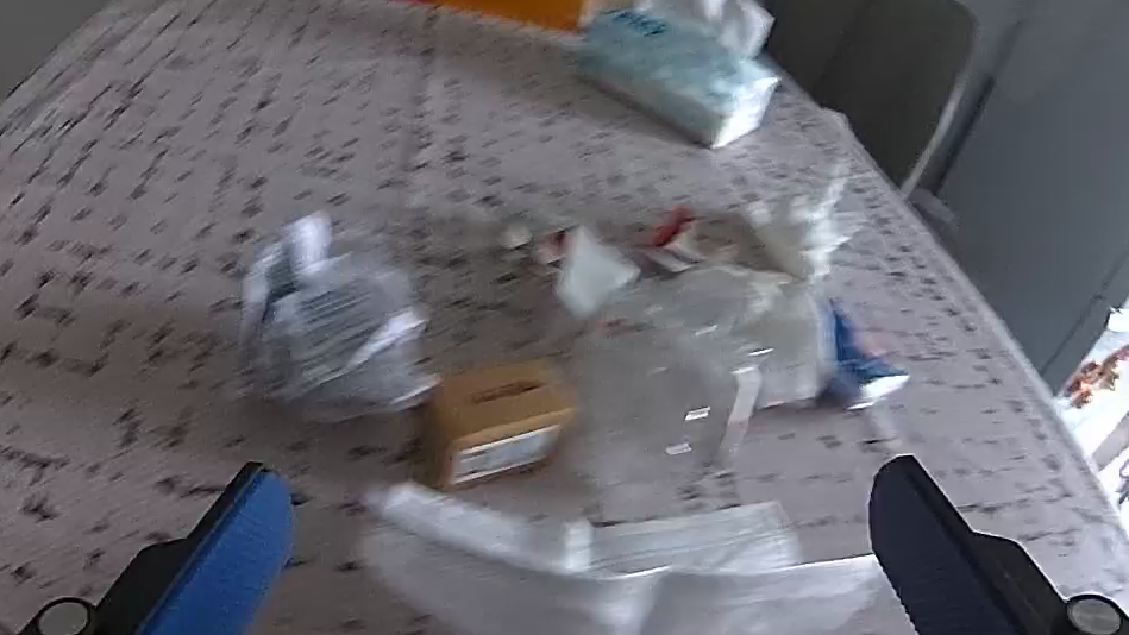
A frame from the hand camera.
(1) Before the grasp: does the small brown box at [499, 425] fit within a 0.02 m grip aperture?
Solution: no
(2) Whats the length of the small brown box at [499, 425]
Solution: 0.053 m
(3) Which is closest to the camera between the crumpled paper ball at [326, 324] and the white plastic bag at [625, 591]?
Solution: the white plastic bag
